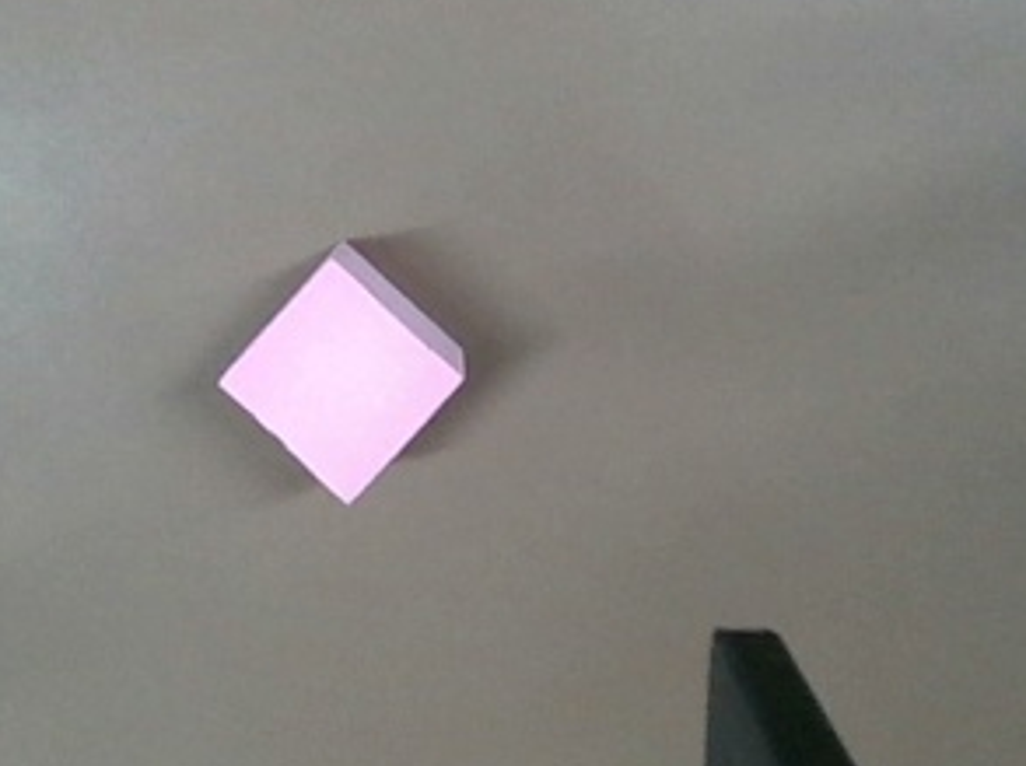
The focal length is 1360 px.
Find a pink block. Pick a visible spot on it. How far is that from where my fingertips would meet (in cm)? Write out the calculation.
Where the fingertips would meet: pixel (310, 699), depth ≈ 16.4 cm
Pink block: pixel (351, 365), depth ≈ 46.3 cm
Ahead = object depth − fingertip depth = 46.3 − 16.4 = 29.9 cm
Right of the fingertips ≈ -0.5 cm
Down from the fingertips ≈ -0.1 cm
Total distance = √(ahead² + right² + down²) = √(29.9² + (-0.5)² + (-0.1)²) = 29.9 cm
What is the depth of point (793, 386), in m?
0.515
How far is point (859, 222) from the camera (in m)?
0.511
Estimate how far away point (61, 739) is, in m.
0.538
